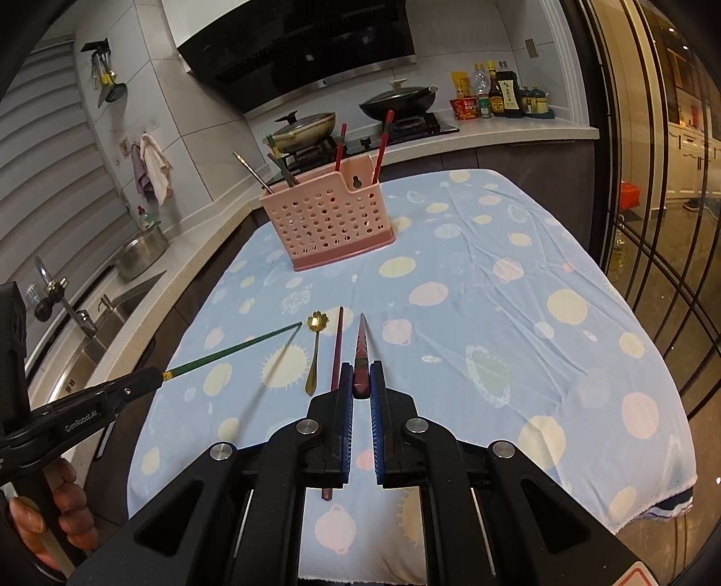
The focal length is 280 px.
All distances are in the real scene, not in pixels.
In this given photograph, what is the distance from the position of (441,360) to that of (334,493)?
15.9 centimetres

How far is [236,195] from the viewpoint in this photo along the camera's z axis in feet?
3.396

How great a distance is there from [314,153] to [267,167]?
1.445 ft

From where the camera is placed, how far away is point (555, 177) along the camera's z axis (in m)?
0.752

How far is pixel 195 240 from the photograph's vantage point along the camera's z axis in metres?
0.753

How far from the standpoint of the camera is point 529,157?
0.725 m

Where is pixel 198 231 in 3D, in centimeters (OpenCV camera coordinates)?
(-58.2, -25.6, 84.9)

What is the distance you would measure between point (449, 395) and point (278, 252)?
0.465 metres

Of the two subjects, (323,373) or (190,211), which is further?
(190,211)

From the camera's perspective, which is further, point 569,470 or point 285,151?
point 285,151

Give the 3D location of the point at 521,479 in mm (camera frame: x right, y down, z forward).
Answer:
(38, 42, 48)

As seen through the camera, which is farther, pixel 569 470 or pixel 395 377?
pixel 395 377

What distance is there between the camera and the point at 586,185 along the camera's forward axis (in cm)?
74.3

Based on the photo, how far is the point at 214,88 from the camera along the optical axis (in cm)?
87.9

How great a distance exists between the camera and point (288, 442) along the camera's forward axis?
0.065 meters

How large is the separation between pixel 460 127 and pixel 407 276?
83.7cm

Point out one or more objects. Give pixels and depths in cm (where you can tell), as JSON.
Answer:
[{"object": "basket", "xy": [334, 221], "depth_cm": 42.7}, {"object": "dark red chopstick", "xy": [362, 347]}]

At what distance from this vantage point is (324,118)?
92.6cm
